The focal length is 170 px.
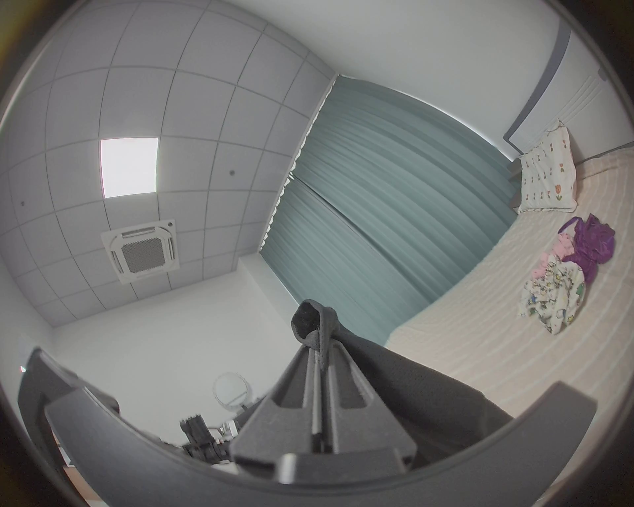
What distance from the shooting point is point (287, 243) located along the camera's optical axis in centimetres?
287.2

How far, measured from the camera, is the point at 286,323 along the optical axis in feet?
8.479

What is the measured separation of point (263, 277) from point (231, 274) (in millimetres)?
729

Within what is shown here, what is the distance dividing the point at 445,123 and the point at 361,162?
1.014 metres

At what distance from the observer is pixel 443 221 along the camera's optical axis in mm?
1439

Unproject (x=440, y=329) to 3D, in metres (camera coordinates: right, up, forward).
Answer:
(0.801, -0.488, 0.902)

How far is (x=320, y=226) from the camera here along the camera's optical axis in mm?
2386

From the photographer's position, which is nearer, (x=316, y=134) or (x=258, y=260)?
(x=316, y=134)

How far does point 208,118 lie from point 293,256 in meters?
2.237

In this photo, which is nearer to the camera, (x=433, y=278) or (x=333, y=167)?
(x=433, y=278)

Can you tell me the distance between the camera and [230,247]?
9.194ft

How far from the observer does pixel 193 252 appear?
2.271 m

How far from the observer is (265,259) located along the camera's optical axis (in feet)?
11.055

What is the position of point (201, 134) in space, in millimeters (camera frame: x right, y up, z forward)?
(-1162, 1202, 1310)

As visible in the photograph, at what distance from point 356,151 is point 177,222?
2.384 m

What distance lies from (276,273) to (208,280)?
4.341ft

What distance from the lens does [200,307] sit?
8.083 feet

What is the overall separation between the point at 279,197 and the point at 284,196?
11.5 centimetres

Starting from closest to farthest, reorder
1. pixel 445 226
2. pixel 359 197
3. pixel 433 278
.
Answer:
pixel 445 226 → pixel 433 278 → pixel 359 197

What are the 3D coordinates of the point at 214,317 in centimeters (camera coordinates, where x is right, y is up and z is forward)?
(-168.1, -105.2, 246.3)

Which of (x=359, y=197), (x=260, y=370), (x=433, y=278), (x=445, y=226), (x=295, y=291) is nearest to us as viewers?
(x=445, y=226)

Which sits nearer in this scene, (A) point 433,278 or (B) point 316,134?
(A) point 433,278

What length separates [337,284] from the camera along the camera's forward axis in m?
2.409
